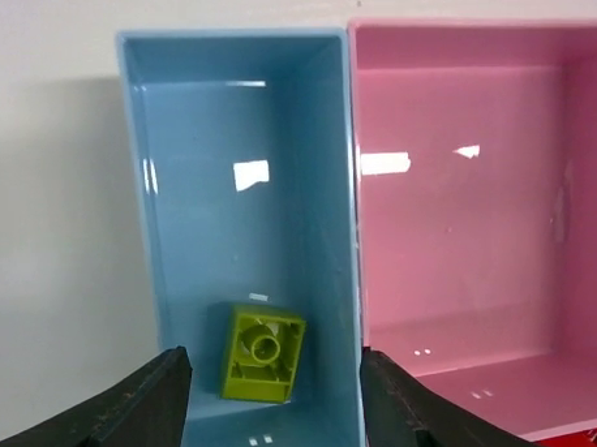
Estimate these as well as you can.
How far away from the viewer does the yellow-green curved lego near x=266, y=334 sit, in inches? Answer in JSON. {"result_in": 9.1}
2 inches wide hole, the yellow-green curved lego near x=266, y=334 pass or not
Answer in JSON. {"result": true}
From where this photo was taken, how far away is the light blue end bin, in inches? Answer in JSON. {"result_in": 9.0}
